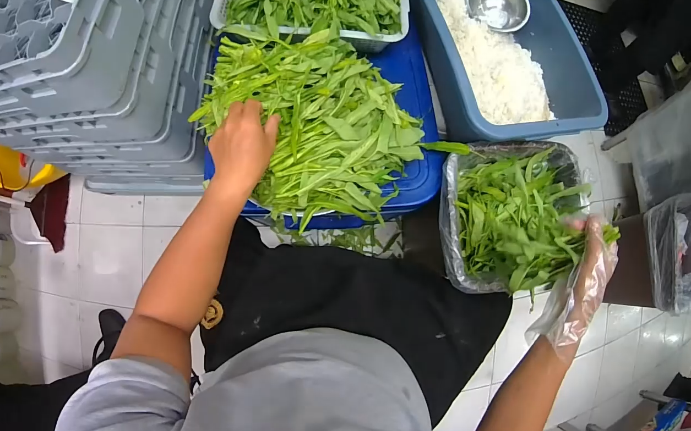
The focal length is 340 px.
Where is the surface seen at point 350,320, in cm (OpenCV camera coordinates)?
(1.2, 16.1, 50.4)

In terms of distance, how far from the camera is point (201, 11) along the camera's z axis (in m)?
0.62

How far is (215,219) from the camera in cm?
36.9

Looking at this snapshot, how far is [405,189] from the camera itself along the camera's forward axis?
0.62m

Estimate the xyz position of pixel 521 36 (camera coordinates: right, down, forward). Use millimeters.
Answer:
(497, -445, 726)

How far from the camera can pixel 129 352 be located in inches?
10.81

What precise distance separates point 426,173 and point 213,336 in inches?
18.61

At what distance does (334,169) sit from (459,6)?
1.950 feet

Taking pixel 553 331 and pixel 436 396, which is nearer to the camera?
pixel 553 331

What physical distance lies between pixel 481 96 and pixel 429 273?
37.9 centimetres

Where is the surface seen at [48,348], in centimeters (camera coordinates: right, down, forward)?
(-115.5, 60.8, 90.5)

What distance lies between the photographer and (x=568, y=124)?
523mm

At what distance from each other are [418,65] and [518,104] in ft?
0.78

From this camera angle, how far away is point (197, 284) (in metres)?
0.35

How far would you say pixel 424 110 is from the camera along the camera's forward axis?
65.4 cm

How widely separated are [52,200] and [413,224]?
52.08 inches

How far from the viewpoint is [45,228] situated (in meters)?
0.90

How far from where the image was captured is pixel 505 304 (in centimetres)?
62.1

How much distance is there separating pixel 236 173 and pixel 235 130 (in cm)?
5.5
